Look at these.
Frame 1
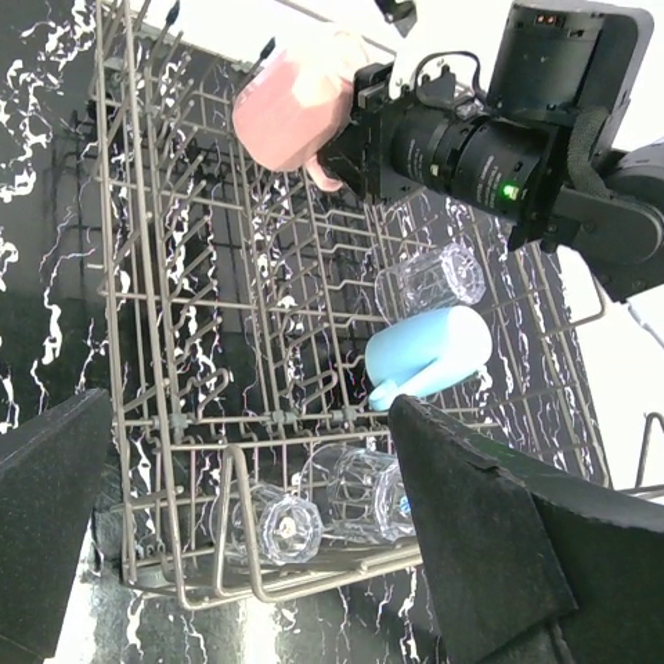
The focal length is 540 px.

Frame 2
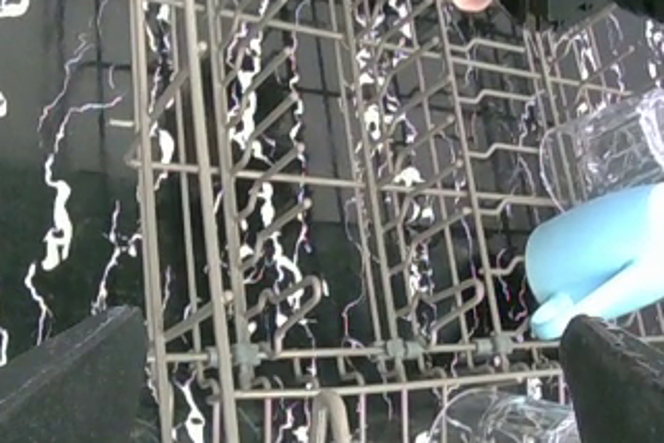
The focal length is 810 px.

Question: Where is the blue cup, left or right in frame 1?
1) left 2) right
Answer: 2

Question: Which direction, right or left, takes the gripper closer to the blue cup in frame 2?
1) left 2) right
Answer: 2

